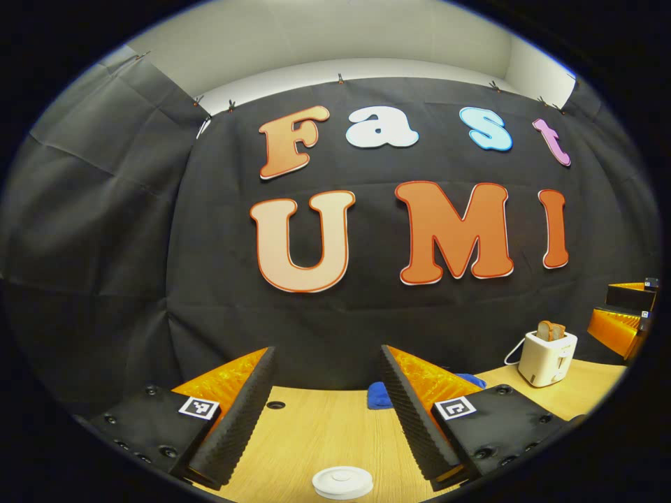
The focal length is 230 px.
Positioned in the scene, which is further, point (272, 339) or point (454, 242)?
point (272, 339)

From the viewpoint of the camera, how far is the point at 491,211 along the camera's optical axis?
0.518 m

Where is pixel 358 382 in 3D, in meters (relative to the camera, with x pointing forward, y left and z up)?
(0.586, -0.076, -0.464)

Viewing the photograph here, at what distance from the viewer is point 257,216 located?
641 millimetres

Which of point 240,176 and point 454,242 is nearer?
point 454,242

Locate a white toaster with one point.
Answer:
(546, 356)

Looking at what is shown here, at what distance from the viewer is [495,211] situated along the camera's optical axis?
51.6 centimetres

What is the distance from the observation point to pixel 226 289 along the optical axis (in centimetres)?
62.0

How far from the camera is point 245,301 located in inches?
24.28

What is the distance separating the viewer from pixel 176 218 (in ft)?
2.054

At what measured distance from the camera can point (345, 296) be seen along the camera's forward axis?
588 mm

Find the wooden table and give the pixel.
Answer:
(310, 433)

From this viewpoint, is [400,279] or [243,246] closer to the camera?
[400,279]

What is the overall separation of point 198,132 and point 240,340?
99.2 centimetres

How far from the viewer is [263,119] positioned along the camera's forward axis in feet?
2.259

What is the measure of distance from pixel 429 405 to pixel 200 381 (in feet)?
0.368

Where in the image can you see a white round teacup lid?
(342, 482)

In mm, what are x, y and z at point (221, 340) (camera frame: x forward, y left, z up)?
(598, 362, -324)

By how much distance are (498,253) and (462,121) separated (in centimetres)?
51.5

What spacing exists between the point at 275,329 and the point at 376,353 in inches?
12.04
